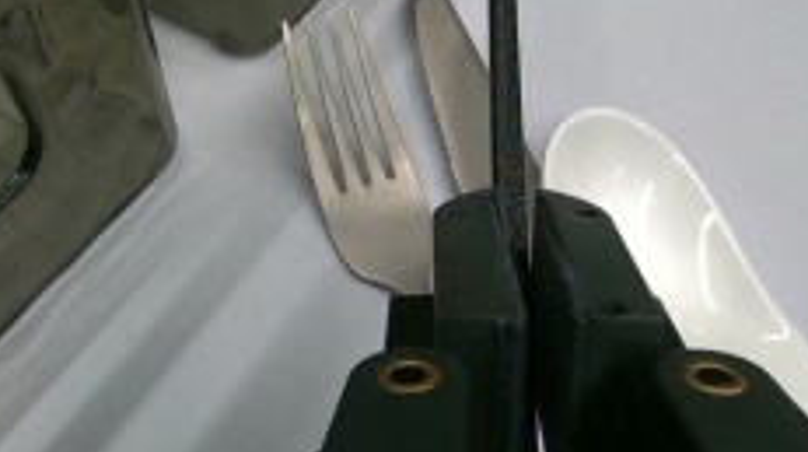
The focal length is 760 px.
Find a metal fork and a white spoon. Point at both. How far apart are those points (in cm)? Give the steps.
Metal fork: pixel (372, 201), depth ≈ 17.4 cm
White spoon: pixel (613, 162), depth ≈ 16.9 cm
Difference across the image ≈ 5.5 cm
Depth difference = 17.4 − 16.9 = 0.5 cm
Total distance = √(difference across the image² + depth difference²) = √(5.5² + 0.5²) = 5.5 cm
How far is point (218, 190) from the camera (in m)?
0.17
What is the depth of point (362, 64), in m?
0.20
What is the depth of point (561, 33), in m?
0.22
